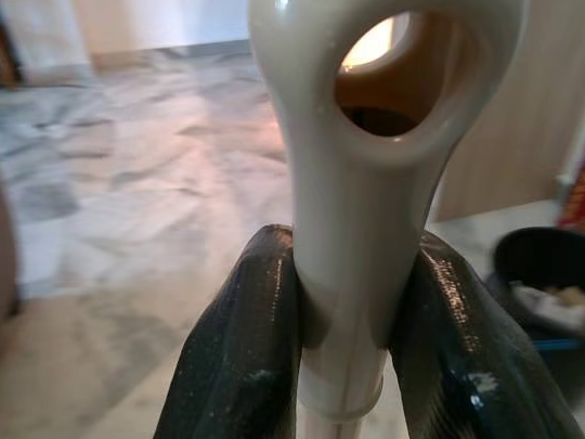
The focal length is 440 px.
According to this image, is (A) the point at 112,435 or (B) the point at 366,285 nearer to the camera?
(B) the point at 366,285

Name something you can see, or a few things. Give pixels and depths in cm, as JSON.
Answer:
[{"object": "cream broom handle", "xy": [363, 214], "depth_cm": 6.0}]

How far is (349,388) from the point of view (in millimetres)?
96

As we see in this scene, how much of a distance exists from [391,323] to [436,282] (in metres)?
0.01

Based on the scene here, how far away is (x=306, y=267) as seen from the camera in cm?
7.3

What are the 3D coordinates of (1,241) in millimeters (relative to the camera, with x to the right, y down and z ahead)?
(-616, 46, 964)

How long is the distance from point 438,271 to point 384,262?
0.056 ft

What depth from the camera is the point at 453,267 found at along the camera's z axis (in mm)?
78

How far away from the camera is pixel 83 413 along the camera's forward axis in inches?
35.58

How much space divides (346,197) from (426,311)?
27 mm

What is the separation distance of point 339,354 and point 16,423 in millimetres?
1052

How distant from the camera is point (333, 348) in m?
0.08

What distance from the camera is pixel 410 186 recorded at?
0.06m

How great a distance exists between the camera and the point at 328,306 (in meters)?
0.07

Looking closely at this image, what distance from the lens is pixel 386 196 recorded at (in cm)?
5.9

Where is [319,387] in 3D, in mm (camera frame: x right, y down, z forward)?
(6, 36, 95)

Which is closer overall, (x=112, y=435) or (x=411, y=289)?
(x=411, y=289)
